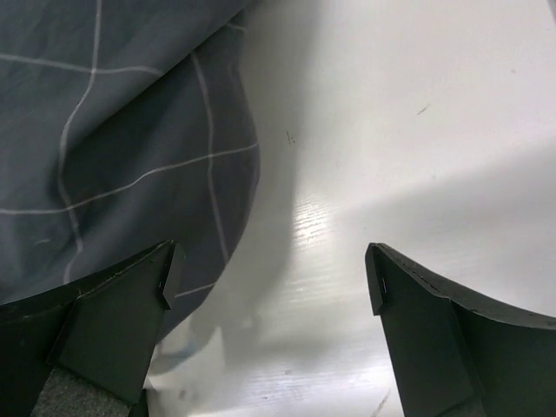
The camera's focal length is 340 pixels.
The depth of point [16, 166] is 0.167 metres.
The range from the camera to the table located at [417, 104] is 0.296 metres.
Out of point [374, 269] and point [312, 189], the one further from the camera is point [312, 189].
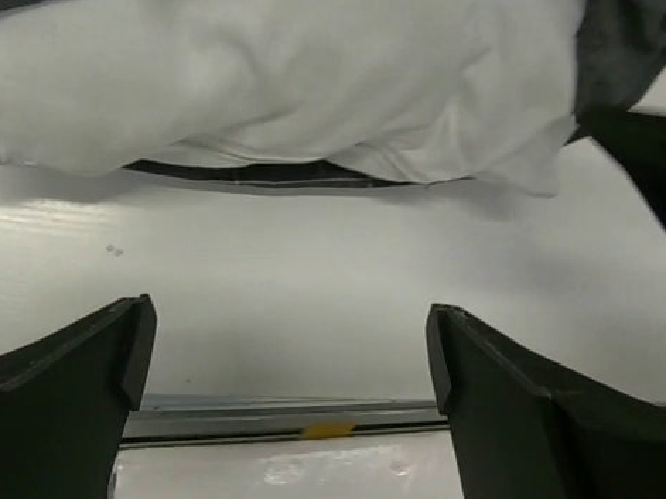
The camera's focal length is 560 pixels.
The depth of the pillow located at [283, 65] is 0.221 metres.
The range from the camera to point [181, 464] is 0.330 metres.
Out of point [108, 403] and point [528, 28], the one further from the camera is point [528, 28].
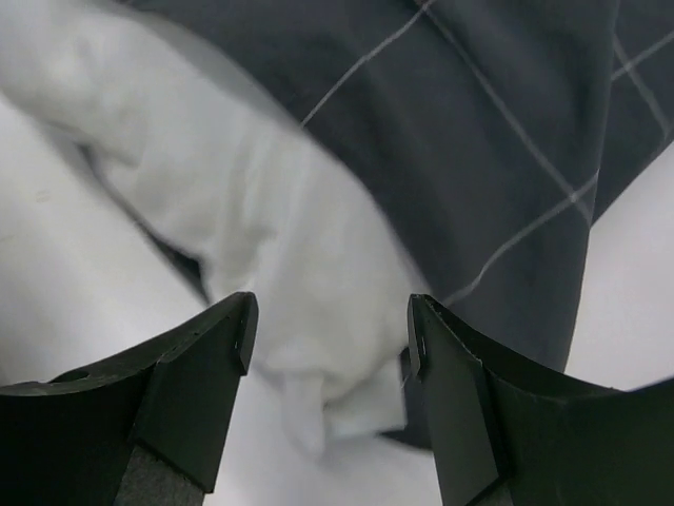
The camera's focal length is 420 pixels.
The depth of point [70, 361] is 0.295 metres.
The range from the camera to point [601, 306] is 0.358 metres.
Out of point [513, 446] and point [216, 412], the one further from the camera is point [216, 412].
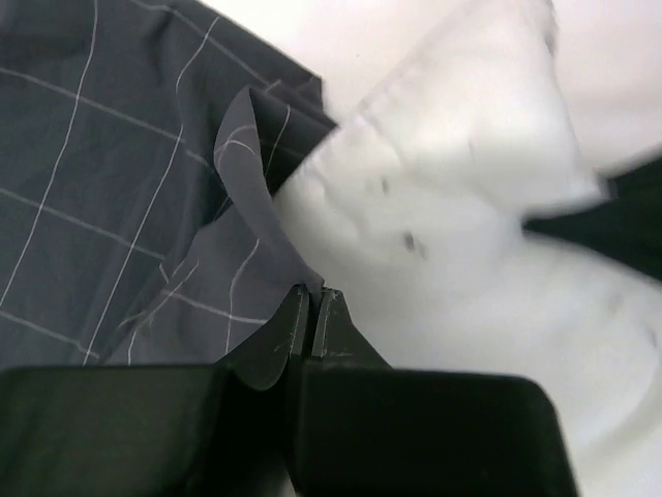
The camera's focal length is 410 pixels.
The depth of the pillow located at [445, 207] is 0.198 metres.
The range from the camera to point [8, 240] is 0.331 metres.
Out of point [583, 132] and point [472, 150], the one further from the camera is point [583, 132].
